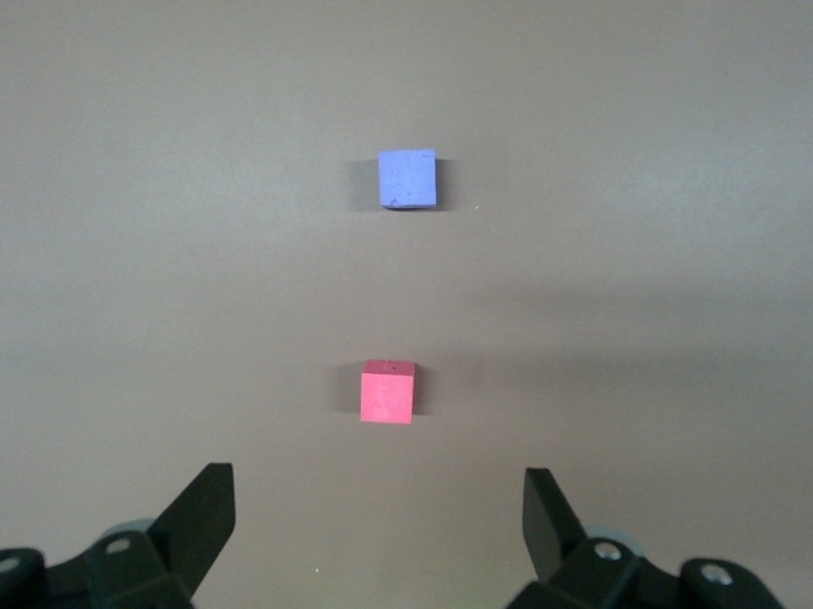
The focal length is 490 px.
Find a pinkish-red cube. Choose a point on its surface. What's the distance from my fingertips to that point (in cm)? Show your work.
Where the fingertips would meet: at (379, 495), depth: about 16.4 cm
Pinkish-red cube: at (386, 393), depth: about 57.0 cm
Ahead = object depth - fingertip depth = 57.0 - 16.4 = 40.6 cm
Right of the fingertips: about -1.7 cm
Down from the fingertips: about 3.5 cm
Distance = sqrt(ahead^2 + right^2 + down^2) = sqrt(40.6^2 + (-1.7)^2 + 3.5^2) = 40.8 cm
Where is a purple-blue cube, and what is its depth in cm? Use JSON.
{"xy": [407, 178], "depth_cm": 53.1}
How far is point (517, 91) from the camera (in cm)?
56.8
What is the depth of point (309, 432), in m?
0.64
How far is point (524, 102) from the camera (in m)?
0.57
